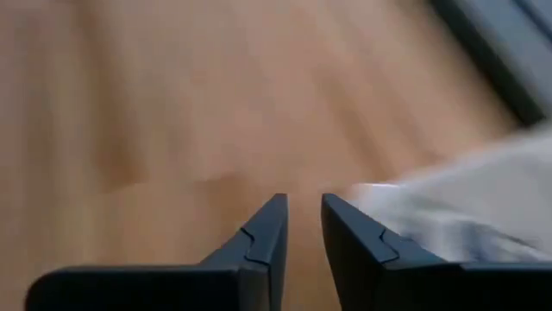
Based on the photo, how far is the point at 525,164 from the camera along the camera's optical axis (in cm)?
22.4

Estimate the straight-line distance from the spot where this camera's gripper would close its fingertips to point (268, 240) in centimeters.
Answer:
4.3

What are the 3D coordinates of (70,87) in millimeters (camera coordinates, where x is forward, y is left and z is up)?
(259, 197, 64)

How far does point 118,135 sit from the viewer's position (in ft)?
0.80

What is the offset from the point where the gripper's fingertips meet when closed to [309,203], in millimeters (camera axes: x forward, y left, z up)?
(118, -12, -19)

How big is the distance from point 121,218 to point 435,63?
1.034 feet

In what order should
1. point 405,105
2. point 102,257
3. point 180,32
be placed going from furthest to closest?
point 180,32, point 405,105, point 102,257

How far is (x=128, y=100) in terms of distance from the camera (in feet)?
0.84

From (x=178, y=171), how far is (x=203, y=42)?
13.2 centimetres

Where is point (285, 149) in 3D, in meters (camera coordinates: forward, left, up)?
(0.242, -0.003, 0.006)

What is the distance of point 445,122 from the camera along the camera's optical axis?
25.2 centimetres

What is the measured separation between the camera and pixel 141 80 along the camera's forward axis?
0.26 meters

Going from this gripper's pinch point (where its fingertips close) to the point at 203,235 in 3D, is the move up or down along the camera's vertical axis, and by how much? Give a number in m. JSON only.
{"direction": "down", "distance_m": 0.043}

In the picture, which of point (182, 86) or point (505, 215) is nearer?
point (505, 215)

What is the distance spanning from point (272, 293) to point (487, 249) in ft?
0.67

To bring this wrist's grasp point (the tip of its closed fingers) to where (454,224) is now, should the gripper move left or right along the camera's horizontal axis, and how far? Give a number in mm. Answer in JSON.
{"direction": "right", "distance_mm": 120}

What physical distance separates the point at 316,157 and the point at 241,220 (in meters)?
0.08

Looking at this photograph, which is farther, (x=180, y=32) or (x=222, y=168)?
(x=180, y=32)

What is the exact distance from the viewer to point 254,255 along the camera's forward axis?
6.1cm

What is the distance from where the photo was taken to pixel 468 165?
0.23 m

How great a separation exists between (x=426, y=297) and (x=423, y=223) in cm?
19.3

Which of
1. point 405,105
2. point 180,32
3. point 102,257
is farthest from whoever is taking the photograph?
point 180,32

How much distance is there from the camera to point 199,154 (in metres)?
0.24

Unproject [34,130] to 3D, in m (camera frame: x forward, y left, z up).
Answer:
(0.245, 0.218, 0.023)

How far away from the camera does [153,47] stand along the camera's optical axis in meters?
0.27

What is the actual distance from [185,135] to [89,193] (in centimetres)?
9.0

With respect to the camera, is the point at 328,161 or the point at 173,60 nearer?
the point at 328,161
